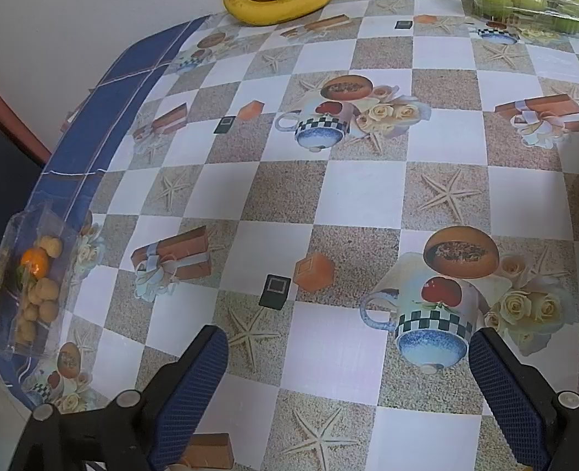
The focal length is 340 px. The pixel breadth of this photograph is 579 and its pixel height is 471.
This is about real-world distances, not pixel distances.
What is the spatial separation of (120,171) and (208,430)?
326 millimetres

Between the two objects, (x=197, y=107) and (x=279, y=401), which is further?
(x=197, y=107)

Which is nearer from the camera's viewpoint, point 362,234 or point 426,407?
point 426,407

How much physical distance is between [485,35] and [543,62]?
0.075 m

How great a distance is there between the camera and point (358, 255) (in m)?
0.234

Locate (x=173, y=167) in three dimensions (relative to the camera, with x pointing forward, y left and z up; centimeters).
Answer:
(35.1, 12.9, 7.3)

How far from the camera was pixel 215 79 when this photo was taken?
40.3 centimetres

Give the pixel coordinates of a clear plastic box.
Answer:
(29,282)

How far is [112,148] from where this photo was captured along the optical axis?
16.91 inches

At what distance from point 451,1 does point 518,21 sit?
0.103m

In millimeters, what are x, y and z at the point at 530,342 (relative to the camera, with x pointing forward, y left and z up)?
(164, -148, -69)

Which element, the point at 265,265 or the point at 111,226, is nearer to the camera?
the point at 265,265

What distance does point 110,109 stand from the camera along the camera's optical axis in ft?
1.641

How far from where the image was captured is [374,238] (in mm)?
236

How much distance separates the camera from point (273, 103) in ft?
1.115

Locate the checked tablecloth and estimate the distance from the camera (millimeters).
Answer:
(340, 188), 264 millimeters

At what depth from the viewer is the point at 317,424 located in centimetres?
19.2

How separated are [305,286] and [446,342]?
0.103 metres

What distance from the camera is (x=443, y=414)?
0.550 ft
